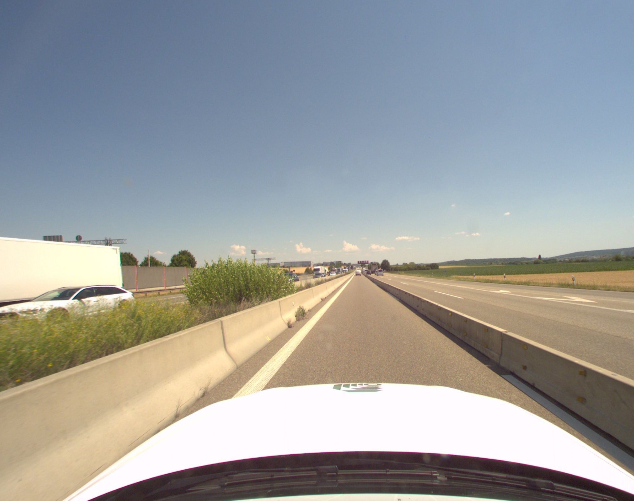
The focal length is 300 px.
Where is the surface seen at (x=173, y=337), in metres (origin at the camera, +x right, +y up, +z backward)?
(-1.70, -1.04, -3.78)

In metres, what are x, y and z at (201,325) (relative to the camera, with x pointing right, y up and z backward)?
(-1.64, -1.08, -4.50)

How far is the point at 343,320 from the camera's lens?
918cm

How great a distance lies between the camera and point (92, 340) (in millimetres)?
3408

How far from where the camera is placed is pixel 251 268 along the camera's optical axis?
10.4 metres

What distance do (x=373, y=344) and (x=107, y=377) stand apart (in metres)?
4.60

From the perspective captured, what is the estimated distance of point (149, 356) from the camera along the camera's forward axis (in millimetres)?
3268

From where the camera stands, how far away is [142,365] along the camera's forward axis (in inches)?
125

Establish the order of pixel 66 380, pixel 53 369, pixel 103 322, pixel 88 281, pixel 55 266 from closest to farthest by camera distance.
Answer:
1. pixel 66 380
2. pixel 53 369
3. pixel 103 322
4. pixel 55 266
5. pixel 88 281

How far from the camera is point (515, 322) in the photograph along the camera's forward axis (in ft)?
26.1

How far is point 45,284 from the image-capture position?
15030mm

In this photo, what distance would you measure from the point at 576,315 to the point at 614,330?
2.70m

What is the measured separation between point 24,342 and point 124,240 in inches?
1705

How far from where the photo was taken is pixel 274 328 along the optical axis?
7.31m

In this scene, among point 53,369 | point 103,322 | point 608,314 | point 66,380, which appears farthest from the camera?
point 608,314

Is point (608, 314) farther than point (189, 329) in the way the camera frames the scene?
Yes

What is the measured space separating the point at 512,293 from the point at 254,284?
53.6ft

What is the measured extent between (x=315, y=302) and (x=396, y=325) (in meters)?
6.43

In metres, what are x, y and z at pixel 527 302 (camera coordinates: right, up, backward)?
(10.01, -2.40, -12.89)

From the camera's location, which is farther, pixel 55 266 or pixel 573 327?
pixel 55 266

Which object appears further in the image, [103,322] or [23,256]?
[23,256]

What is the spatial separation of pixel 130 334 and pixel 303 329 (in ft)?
15.4

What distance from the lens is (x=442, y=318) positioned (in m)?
7.62
